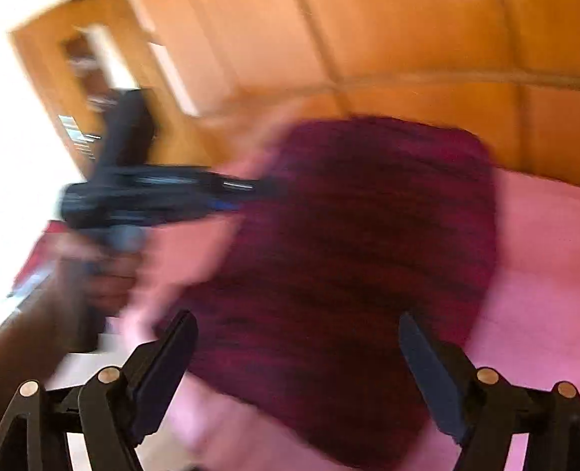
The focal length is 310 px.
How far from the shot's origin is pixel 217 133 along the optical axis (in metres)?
1.12

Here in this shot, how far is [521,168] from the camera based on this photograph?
16.64 inches

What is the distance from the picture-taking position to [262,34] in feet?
2.11

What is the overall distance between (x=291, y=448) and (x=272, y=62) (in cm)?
77.7

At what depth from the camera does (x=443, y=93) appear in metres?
0.46

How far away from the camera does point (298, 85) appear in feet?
2.28

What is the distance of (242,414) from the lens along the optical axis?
235 mm

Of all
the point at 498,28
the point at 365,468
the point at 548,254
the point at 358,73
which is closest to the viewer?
the point at 365,468

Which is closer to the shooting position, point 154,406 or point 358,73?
point 154,406

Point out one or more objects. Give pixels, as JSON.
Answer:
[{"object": "dark red cloth", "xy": [346, 280]}]

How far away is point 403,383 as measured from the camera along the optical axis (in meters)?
0.20

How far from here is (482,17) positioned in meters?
0.31

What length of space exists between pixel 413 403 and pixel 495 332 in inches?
3.51

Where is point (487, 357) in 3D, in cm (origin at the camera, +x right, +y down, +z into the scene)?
(15.2, 9.4, 19.1)

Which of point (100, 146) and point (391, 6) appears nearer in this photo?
point (100, 146)

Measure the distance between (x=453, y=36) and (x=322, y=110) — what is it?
0.38 m

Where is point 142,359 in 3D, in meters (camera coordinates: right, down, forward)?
(-0.044, 0.037, 0.080)

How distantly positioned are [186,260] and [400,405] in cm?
40.1
